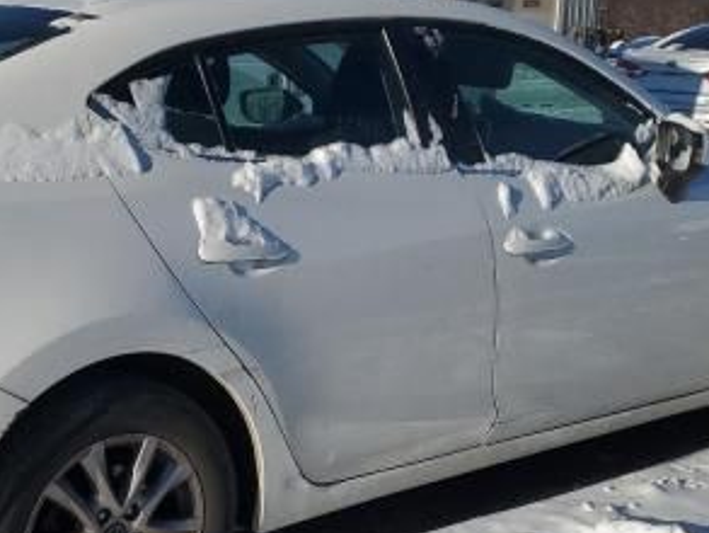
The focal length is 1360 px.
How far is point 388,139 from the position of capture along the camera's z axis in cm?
369

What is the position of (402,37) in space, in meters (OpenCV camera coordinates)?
(0.13, -0.63, 3.84)

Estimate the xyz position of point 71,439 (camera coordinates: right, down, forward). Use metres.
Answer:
(-0.63, 0.38, 2.95)

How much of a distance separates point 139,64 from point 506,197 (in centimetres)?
112

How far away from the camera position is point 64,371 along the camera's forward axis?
2893 mm

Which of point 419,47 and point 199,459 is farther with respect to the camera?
point 419,47

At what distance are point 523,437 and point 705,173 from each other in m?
1.17

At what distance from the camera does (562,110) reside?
167 inches

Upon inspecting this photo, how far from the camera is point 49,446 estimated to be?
292 centimetres

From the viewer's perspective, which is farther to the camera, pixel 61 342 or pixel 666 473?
pixel 666 473

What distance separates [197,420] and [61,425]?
0.36m

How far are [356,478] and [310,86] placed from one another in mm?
1043

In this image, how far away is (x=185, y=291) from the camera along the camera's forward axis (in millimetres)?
3099

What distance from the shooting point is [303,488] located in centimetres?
345

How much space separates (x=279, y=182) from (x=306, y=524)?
3.98ft

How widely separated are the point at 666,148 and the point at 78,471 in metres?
2.17

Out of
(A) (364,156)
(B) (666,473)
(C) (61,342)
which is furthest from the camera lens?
(B) (666,473)

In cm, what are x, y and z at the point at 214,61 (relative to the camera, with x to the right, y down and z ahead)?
(-36, -52, 344)

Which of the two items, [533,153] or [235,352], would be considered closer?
[235,352]

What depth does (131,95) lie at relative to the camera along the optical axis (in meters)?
3.25

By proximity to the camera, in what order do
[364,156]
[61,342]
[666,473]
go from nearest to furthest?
[61,342], [364,156], [666,473]

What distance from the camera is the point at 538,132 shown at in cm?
414

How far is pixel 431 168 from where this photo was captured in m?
3.71
